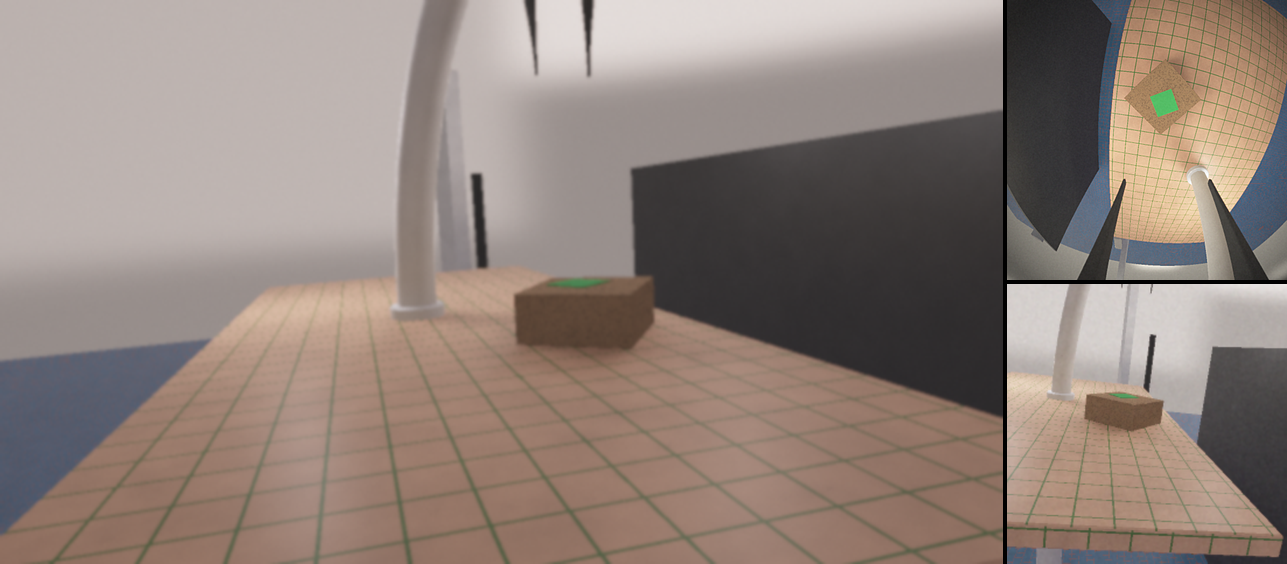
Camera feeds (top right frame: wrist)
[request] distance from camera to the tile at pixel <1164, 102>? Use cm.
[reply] 35.2 cm
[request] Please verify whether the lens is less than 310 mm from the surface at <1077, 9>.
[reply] no
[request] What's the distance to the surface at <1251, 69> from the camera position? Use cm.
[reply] 33.7 cm
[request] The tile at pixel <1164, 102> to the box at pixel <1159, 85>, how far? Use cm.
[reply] 4.9 cm
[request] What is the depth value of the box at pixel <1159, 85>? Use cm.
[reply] 33.7 cm
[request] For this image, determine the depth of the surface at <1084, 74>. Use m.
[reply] 0.788 m
